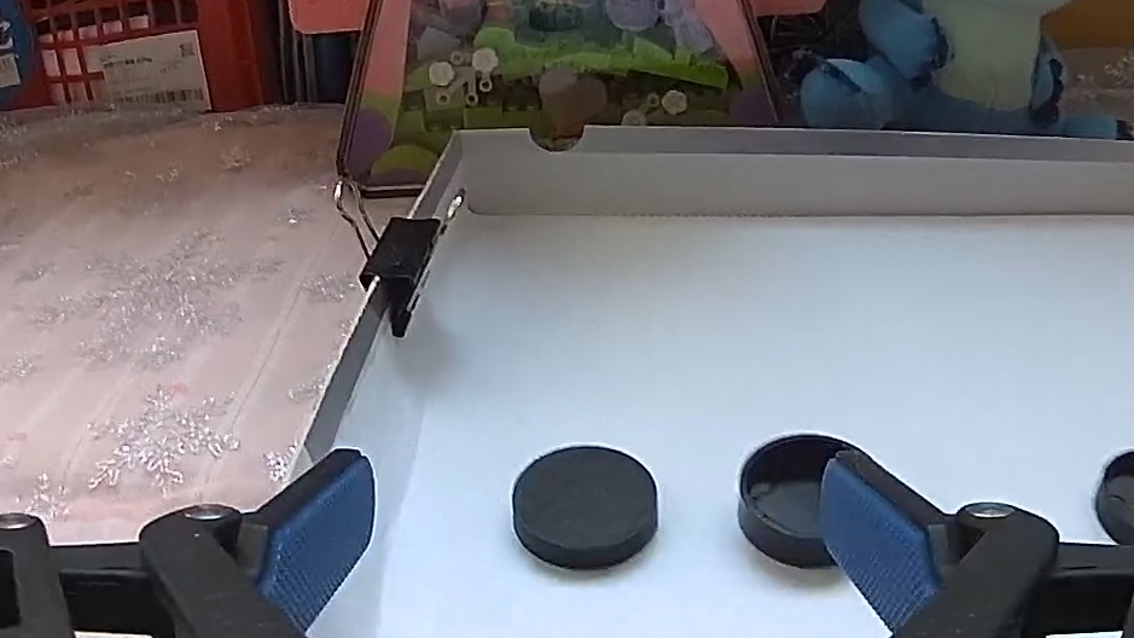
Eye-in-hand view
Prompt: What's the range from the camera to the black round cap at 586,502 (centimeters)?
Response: 20.0 cm.

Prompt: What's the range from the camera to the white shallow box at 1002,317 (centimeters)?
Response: 27.4 cm.

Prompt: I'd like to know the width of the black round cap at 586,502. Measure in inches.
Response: 1.3 in.

